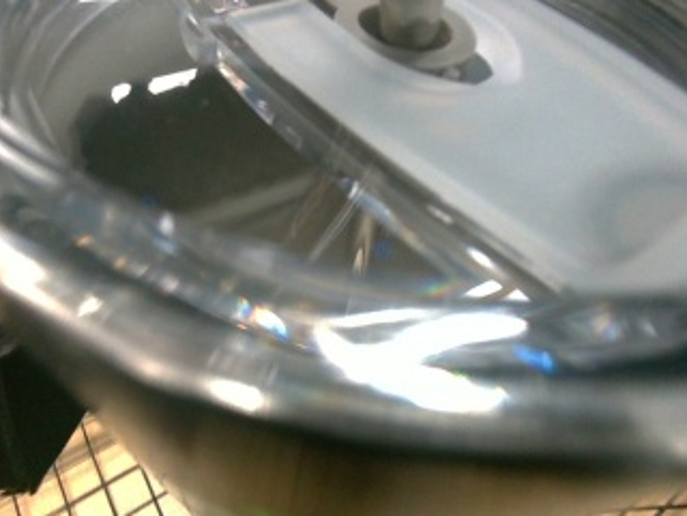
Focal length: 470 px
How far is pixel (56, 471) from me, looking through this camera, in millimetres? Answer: 156 millimetres
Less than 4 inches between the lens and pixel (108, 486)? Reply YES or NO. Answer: NO
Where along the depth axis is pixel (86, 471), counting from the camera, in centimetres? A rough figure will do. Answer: 16 centimetres
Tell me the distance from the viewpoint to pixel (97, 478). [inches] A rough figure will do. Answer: 6 inches
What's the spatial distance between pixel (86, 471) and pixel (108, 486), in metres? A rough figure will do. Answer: 0.01 metres
